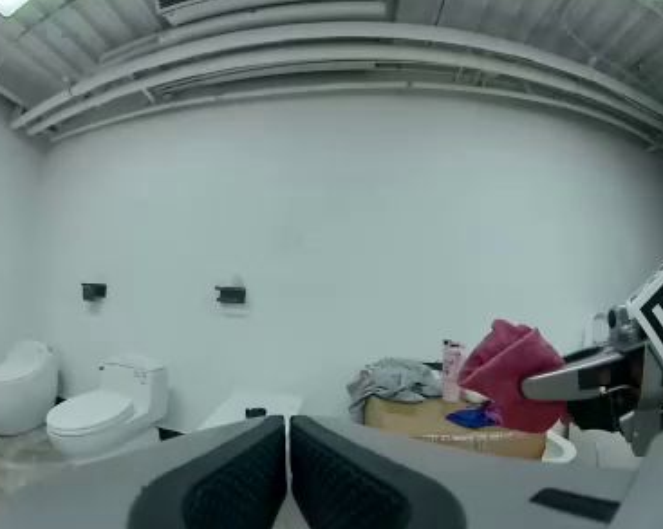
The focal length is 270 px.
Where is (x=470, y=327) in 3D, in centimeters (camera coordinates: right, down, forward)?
(82.1, 35.6, 151.9)

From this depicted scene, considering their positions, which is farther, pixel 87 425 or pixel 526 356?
pixel 87 425

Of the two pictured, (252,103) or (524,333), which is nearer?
(524,333)

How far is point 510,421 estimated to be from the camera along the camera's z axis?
0.24 metres

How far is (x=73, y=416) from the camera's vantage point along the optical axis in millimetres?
782

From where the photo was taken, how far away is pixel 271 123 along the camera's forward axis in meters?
1.70

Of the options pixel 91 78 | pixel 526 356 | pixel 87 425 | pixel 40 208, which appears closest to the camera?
pixel 526 356

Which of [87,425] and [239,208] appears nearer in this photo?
[87,425]

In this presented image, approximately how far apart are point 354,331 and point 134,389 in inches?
51.22

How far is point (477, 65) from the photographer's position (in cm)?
142.1

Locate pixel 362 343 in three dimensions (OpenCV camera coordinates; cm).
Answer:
(18.1, 44.9, 151.3)

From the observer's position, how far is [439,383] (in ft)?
4.04

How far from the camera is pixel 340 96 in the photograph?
172.1 cm

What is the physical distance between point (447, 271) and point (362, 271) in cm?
49.7

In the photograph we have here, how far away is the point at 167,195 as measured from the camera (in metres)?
1.65

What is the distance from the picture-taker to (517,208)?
1603 mm

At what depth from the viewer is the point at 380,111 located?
66.95 inches

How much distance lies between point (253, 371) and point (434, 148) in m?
1.77

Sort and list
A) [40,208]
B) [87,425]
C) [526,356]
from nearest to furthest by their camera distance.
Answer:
[526,356] → [87,425] → [40,208]

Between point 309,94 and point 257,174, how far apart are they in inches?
26.90

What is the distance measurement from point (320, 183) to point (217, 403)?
1.51 meters

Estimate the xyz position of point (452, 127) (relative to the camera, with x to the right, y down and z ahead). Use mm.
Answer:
(810, -902, 1681)

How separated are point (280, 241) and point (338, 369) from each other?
2.703ft
